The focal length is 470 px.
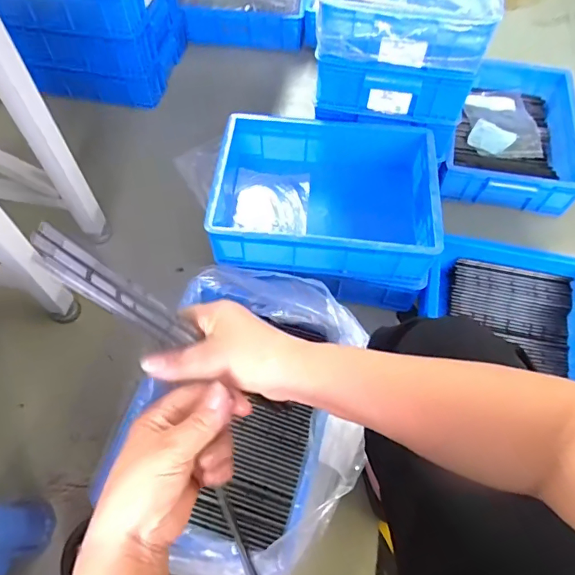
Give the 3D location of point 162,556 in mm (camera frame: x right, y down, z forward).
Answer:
(-84, 180, 310)

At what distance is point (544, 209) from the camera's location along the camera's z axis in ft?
3.788

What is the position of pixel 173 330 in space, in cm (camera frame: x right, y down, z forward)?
(-8.6, 3.3, 35.3)

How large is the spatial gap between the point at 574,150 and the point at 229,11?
3.399 feet

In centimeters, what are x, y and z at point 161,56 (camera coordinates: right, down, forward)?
(-34.3, -62.9, 127.3)

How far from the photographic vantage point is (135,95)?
1.271m

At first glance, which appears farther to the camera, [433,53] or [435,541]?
[433,53]

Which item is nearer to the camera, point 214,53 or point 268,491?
point 268,491

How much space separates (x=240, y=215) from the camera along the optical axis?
3.142ft

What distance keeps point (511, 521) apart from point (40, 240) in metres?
0.418

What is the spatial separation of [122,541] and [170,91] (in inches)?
59.11

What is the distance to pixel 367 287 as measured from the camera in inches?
36.21

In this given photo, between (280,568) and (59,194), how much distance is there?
763 millimetres

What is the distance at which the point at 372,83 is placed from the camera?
936mm

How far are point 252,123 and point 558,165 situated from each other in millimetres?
822

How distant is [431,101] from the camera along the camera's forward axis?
3.125 ft

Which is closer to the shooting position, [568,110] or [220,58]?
[568,110]

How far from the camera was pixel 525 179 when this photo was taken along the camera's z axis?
3.490ft

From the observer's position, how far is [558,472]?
0.303 metres

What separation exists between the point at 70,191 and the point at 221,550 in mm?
691

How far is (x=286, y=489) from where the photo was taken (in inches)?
28.52

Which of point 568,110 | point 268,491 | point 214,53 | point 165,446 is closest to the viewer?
point 165,446

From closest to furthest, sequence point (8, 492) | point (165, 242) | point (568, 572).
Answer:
point (568, 572) < point (8, 492) < point (165, 242)
